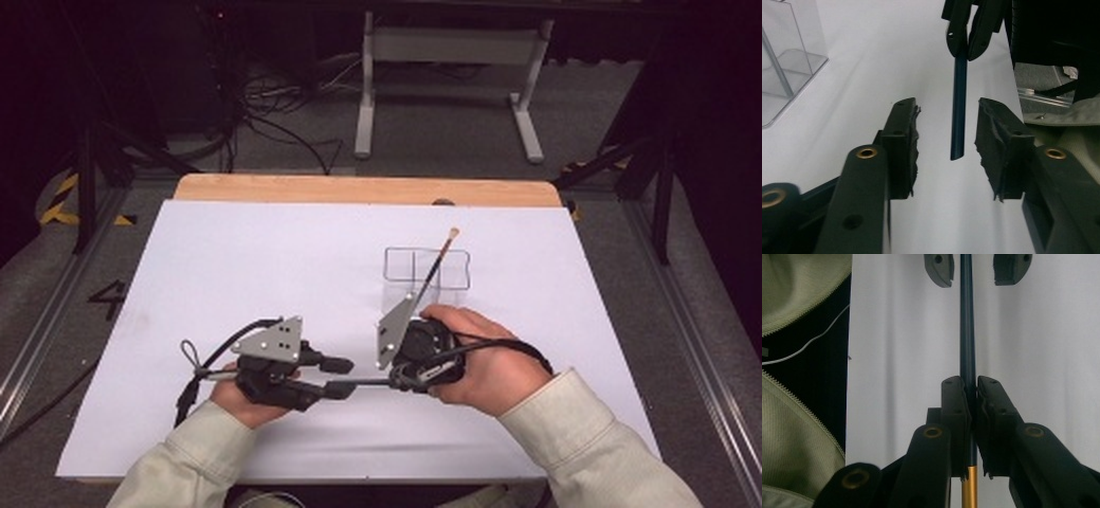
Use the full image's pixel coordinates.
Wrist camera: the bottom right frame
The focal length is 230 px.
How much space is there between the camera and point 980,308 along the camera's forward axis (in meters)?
0.21

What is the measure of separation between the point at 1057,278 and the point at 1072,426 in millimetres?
144

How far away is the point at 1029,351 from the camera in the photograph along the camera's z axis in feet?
0.68

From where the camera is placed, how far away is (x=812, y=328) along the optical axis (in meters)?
0.24

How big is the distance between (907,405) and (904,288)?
105 millimetres

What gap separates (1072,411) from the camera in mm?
205

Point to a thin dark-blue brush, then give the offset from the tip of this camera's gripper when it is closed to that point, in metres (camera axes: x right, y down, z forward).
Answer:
(967, 328), offset (-0.003, -0.029, -0.022)

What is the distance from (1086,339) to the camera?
0.21m

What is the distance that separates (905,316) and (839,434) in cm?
14.3

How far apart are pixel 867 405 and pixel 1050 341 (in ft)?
0.58

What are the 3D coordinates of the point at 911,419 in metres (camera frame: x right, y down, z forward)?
(-0.017, 0.034, 0.204)

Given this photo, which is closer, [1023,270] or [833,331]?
[1023,270]

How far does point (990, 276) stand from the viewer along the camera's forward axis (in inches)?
8.35

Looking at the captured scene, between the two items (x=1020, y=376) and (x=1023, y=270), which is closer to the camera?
(x=1023, y=270)

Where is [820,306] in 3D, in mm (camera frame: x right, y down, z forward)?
(-113, -76, 243)

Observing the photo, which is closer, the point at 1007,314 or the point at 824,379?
the point at 1007,314

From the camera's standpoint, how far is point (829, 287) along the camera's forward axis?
9.45 inches

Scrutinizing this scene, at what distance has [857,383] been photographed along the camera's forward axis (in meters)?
0.20
